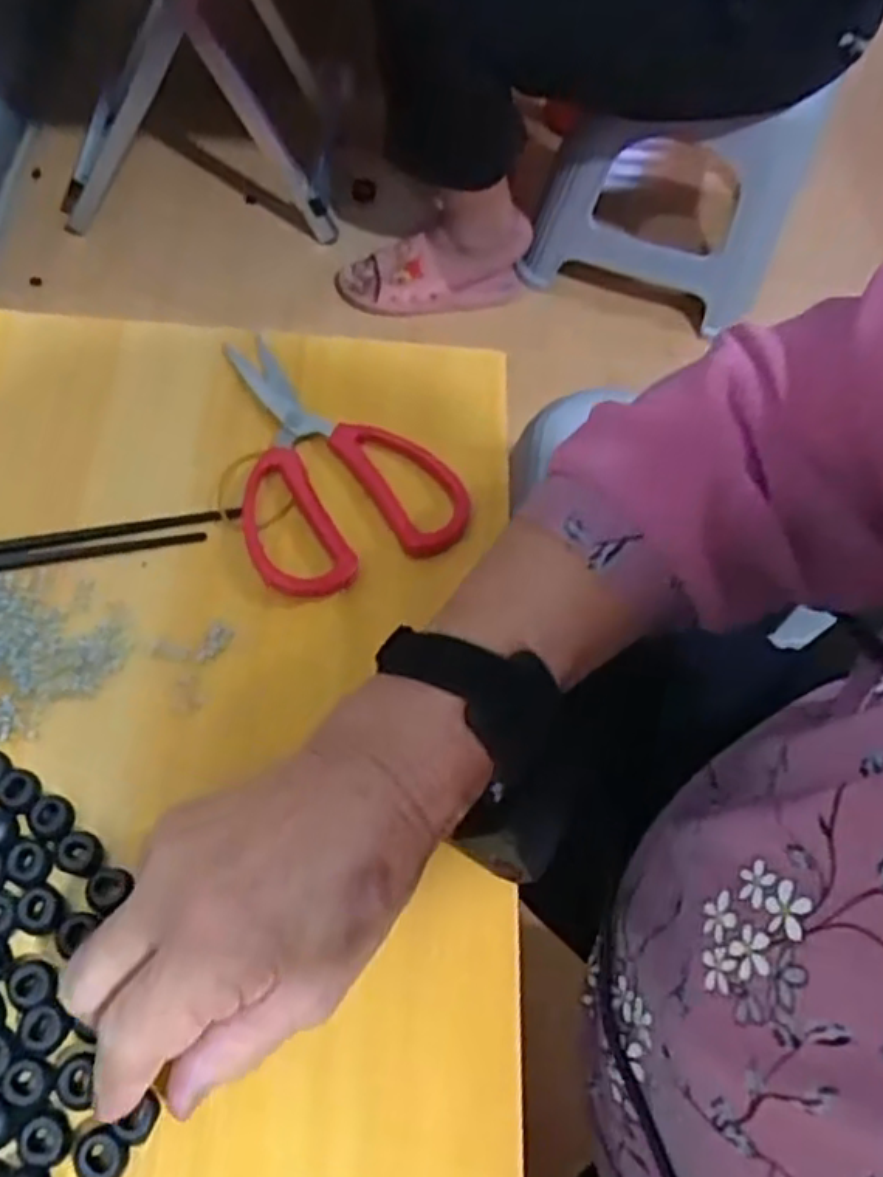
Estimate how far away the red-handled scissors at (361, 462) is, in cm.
45.6
